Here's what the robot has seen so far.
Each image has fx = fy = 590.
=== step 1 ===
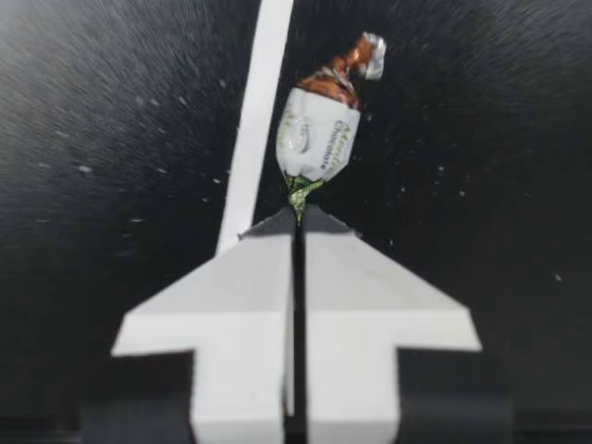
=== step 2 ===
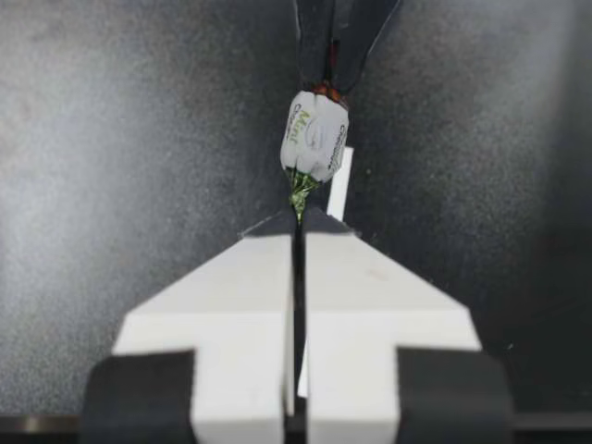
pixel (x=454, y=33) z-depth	36.8 centimetres.
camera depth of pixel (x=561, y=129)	36.3 centimetres.
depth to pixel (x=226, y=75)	35.7 centimetres.
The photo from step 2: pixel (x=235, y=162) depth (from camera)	35.1 centimetres.
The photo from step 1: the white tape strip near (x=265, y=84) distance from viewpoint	18.4 centimetres.
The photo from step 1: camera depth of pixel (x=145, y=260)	19.6 centimetres.
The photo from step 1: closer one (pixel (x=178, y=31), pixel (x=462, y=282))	Pixel (x=178, y=31).
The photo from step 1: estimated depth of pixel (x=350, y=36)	18.2 centimetres.
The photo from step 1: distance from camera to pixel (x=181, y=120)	18.5 centimetres.
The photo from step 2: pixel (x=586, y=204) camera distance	35.8 centimetres.
